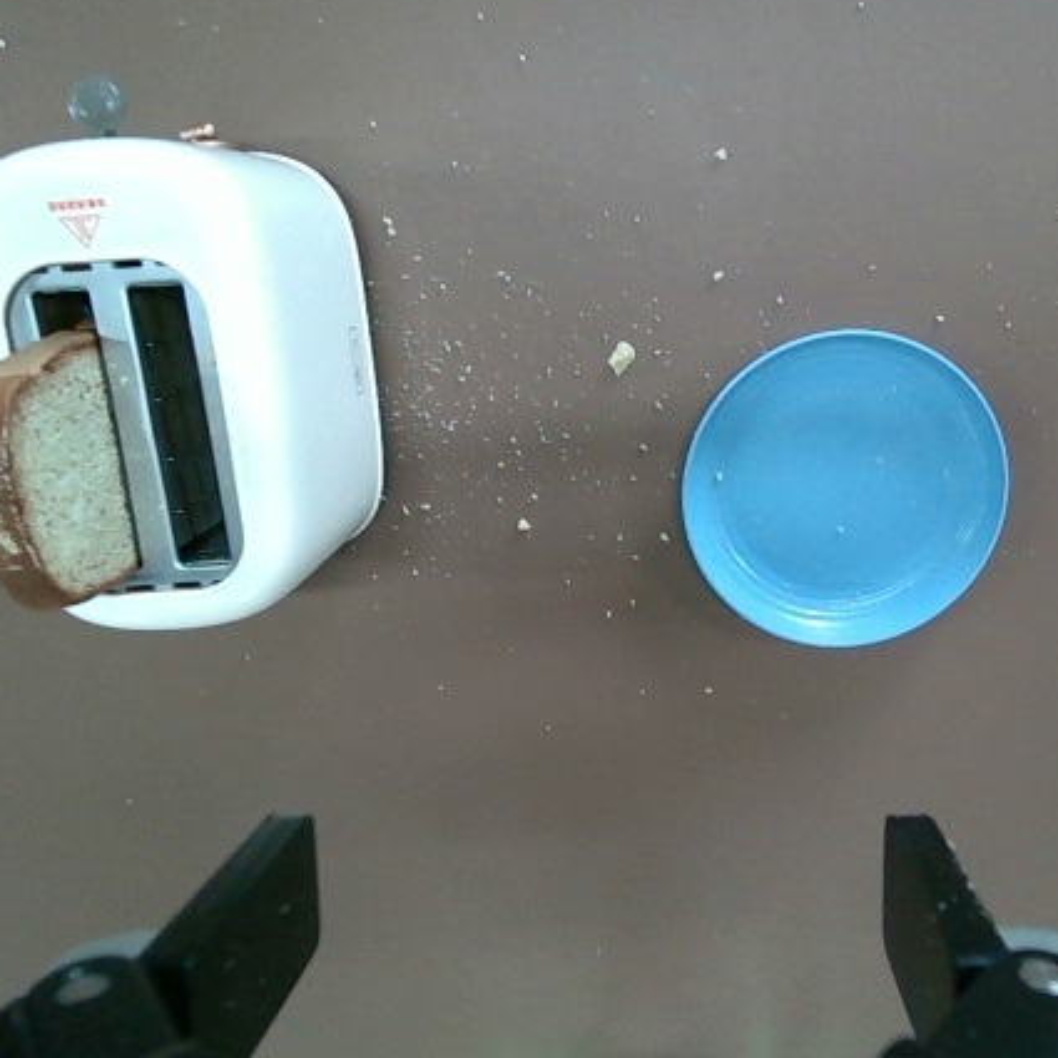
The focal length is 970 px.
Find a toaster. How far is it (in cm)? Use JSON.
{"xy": [205, 260], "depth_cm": 41.1}
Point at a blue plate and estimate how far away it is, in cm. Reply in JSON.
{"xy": [847, 474], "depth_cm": 59.6}
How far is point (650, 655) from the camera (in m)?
0.630
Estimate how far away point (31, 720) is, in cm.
63.2
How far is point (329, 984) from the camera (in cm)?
68.4
